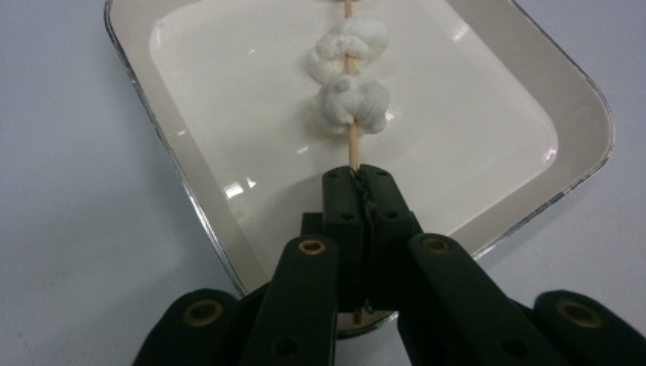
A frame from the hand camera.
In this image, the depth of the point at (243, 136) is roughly 11.9cm.
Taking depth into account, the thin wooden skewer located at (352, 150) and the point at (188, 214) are 5.8cm apart.
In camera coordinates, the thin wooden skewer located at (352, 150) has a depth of 10.2cm.
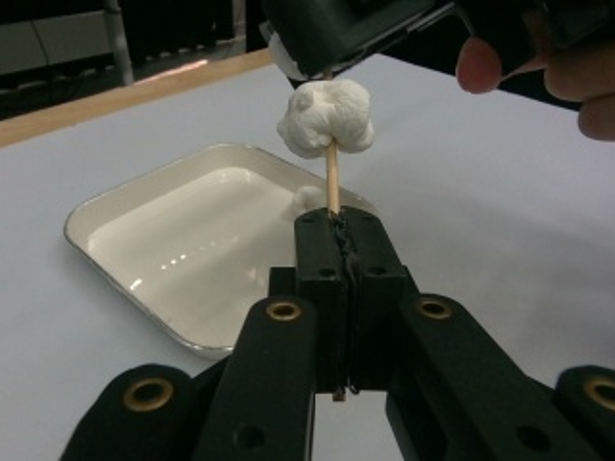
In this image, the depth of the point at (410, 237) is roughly 28.0cm.
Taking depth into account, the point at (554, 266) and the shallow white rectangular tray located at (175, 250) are 23.8cm apart.
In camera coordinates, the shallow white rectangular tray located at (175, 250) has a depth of 24.8cm.
